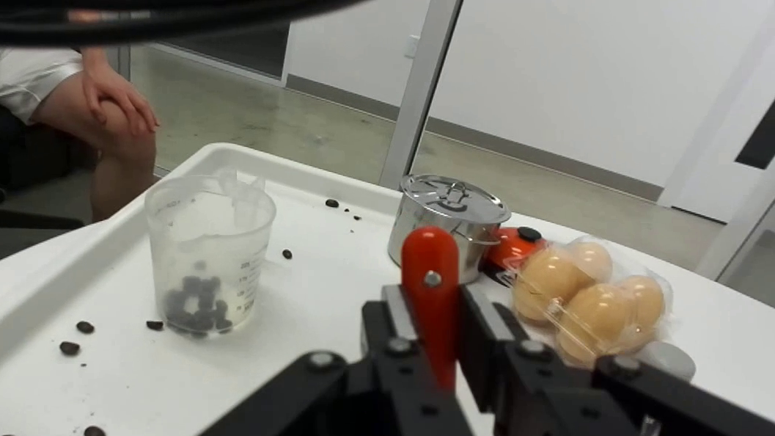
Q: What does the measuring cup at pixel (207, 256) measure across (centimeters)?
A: 7.1 centimeters
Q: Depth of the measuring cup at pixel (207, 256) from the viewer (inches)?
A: 12.5 inches
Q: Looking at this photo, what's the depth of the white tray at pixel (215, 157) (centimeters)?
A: 55.3 centimeters
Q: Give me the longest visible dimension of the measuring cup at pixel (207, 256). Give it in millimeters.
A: 111 millimeters
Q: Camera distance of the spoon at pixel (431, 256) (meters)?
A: 0.164 meters
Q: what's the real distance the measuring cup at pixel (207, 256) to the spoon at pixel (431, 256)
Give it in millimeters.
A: 186 millimeters
